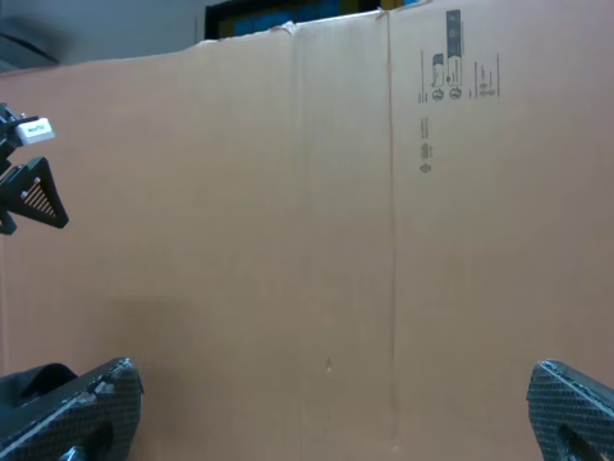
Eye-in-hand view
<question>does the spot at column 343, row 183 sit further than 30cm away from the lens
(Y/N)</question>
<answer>Y</answer>
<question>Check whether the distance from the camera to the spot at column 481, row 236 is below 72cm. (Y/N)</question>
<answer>Y</answer>
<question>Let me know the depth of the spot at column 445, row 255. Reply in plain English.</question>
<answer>By my estimate, the spot at column 445, row 255 is 57.5cm from the camera.</answer>
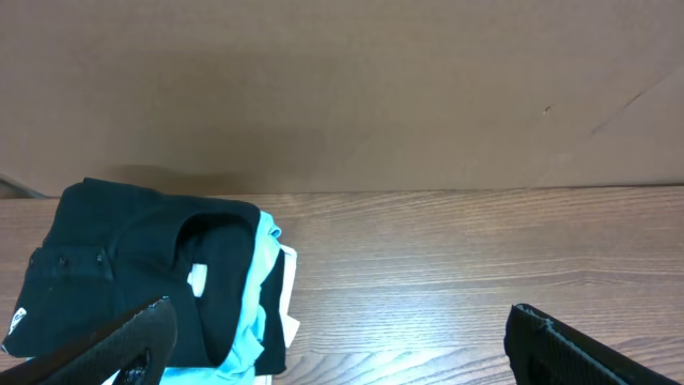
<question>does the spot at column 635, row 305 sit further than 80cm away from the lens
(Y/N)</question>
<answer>N</answer>
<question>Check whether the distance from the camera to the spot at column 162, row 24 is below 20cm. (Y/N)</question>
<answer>N</answer>
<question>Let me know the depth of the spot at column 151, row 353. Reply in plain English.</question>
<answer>By my estimate, the spot at column 151, row 353 is 8.4cm from the camera.</answer>
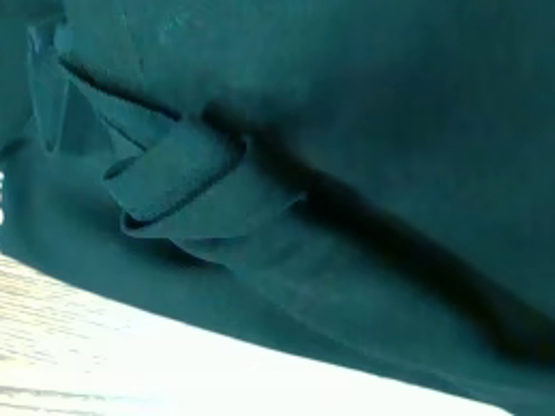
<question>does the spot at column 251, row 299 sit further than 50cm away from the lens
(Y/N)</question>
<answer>N</answer>
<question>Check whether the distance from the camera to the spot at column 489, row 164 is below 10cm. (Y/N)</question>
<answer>N</answer>
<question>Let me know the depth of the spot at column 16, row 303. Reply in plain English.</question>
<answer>By my estimate, the spot at column 16, row 303 is 32.8cm from the camera.</answer>
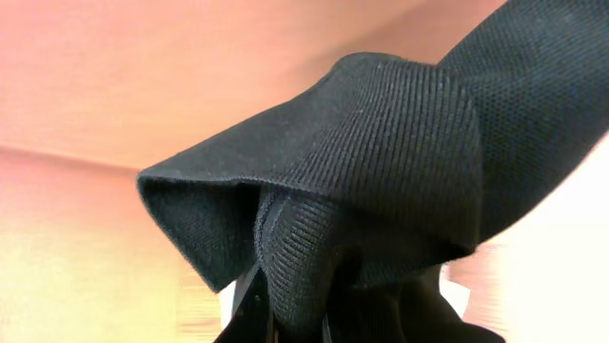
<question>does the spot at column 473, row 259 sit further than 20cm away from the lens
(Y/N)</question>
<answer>Y</answer>
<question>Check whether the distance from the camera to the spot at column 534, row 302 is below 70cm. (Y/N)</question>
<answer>Y</answer>
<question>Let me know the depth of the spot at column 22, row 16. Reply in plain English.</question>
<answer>By my estimate, the spot at column 22, row 16 is 19.4cm from the camera.</answer>
